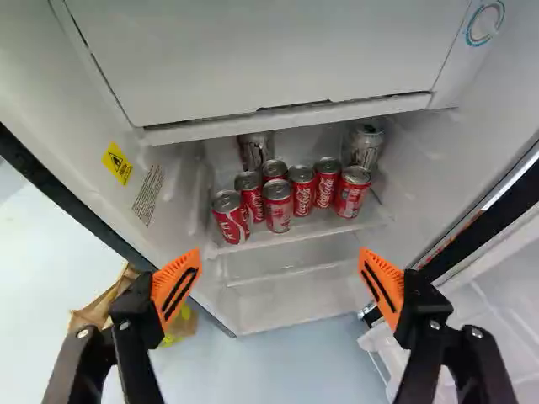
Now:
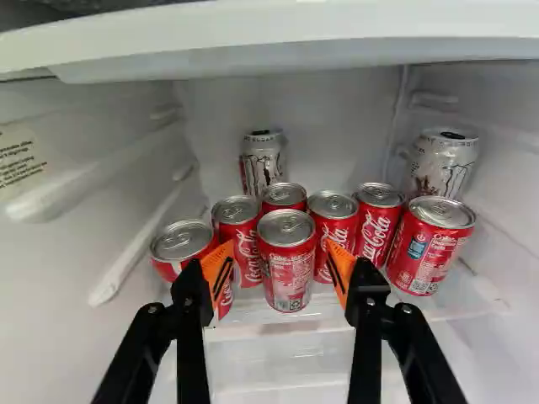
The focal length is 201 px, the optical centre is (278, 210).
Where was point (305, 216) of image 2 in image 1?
[287, 182]
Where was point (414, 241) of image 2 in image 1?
[343, 191]
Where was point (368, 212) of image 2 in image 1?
[321, 177]
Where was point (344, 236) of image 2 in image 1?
[308, 191]
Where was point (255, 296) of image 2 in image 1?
[261, 227]
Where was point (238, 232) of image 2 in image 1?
[252, 194]
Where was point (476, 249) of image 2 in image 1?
[383, 191]
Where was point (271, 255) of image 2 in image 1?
[271, 204]
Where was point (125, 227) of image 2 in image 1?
[189, 196]
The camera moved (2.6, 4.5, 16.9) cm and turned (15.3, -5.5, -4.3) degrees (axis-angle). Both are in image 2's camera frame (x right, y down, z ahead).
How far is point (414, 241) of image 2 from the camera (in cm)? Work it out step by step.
Match in image 1: (343, 191)
Lens distortion: small
Corrected for the turn = (343, 191) rotated by (-15.3, 5.5, 4.3) degrees = (365, 251)
Parallax in x = 365 − 414 = -49 px
Pixels from centre = 365 − 278 = 87 px
Depth = (focal length × move right − pixels from centre × move ahead) ÷ parallax = (201 × 2.6 − 87 × 16.9) ÷ (-49) = (522.6 − 1470.3) ÷ (-49) = -947.7 ÷ (-49) = 19.3 cm
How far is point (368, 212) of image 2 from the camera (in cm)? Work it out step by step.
Match in image 1: (321, 177)
Lens distortion: small
Corrected for the turn = (321, 177) rotated by (-15.3, 5.5, 4.3) degrees = (342, 235)
Parallax in x = 342 − 368 = -26 px
Pixels from centre = 342 − 278 = 64 px
Depth = (focal length × move right − pixels from centre × move ahead) ÷ parallax = (201 × 2.6 − 64 × 16.9) ÷ (-26) = (522.6 − 1081.6) ÷ (-26) = -559 ÷ (-26) = 21.5 cm
